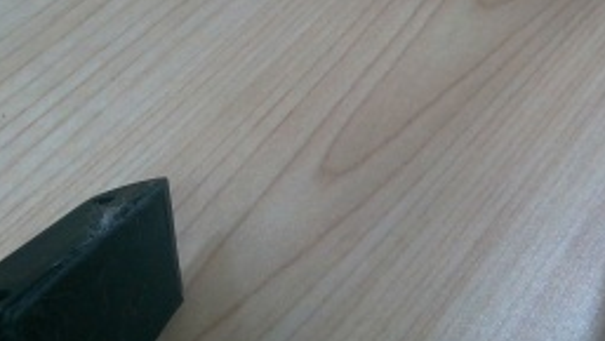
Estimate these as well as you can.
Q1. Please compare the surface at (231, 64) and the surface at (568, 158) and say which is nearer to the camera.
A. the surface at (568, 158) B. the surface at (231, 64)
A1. A.

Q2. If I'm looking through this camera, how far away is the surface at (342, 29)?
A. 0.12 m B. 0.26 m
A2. A.

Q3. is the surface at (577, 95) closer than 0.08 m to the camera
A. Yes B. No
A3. B.

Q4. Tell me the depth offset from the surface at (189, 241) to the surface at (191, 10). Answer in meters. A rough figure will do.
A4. 0.03 m

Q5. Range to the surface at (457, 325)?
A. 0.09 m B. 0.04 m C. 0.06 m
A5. A.

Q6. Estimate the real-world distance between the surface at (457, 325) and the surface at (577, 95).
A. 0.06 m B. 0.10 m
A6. A.

